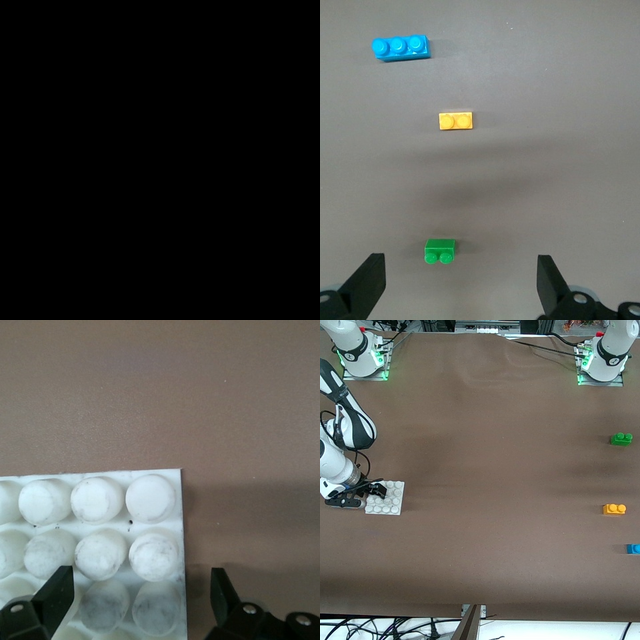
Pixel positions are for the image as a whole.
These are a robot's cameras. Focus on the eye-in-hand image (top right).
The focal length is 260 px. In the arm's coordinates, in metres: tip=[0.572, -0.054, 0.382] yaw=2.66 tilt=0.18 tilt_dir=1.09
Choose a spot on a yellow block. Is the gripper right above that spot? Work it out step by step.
Yellow block: at (456, 121)
Spot straight below the gripper: (473, 144)
Offset right in the picture ≈ -0.028 m
Offset up in the picture ≈ 0.052 m
Picture right, in the arm's axes = (cos(yaw), sin(yaw)) = (cos(2.66), sin(2.66)) = (-0.886, 0.463)
Picture up, in the arm's axes = (-sin(yaw), cos(yaw)) = (-0.463, -0.886)
Move = offset right * picture right + offset up * picture up = -0.028 * (-0.886, 0.463) + 0.052 * (-0.463, -0.886) = (0.001, -0.059) m
New position = tip + move = (0.572, -0.054) + (0.001, -0.059) = (0.573, -0.113) m
Distance to move = sqrt(0.001^2 + (-0.059)^2) = 0.059 m
Lined up (within 0.02 m)? 0.059 >= 0.02, so no
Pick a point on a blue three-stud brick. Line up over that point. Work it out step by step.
Blue three-stud brick: at (400, 47)
Spot straight below the gripper: (473, 144)
Offset right in the picture ≈ -0.120 m
Offset up in the picture ≈ 0.183 m
Picture right, in the arm's axes = (cos(yaw), sin(yaw)) = (cos(2.66), sin(2.66)) = (-0.886, 0.463)
Picture up, in the arm's axes = (-sin(yaw), cos(yaw)) = (-0.463, -0.886)
Move = offset right * picture right + offset up * picture up = -0.120 * (-0.886, 0.463) + 0.183 * (-0.463, -0.886) = (0.022, -0.218) m
New position = tip + move = (0.572, -0.054) + (0.022, -0.218) = (0.594, -0.272) m
Distance to move = sqrt(0.022^2 + (-0.218)^2) = 0.219 m
Lined up before moving (within 0.02 m)? 0.219 >= 0.02, so no
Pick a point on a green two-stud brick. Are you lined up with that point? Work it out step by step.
Green two-stud brick: at (440, 251)
Spot straight below the gripper: (473, 144)
Offset right in the picture ≈ -0.075 m
Offset up in the picture ≈ -0.224 m
Picture right, in the arm's axes = (cos(yaw), sin(yaw)) = (cos(2.66), sin(2.66)) = (-0.886, 0.463)
Picture up, in the arm's axes = (-sin(yaw), cos(yaw)) = (-0.463, -0.886)
Move = offset right * picture right + offset up * picture up = -0.075 * (-0.886, 0.463) + (-0.224) * (-0.463, -0.886) = (0.170, 0.164) m
New position = tip + move = (0.572, -0.054) + (0.170, 0.164) = (0.742, 0.110) m
Distance to move = sqrt(0.170^2 + 0.164^2) = 0.236 m
Lined up (within 0.02 m)? 0.236 >= 0.02, so no
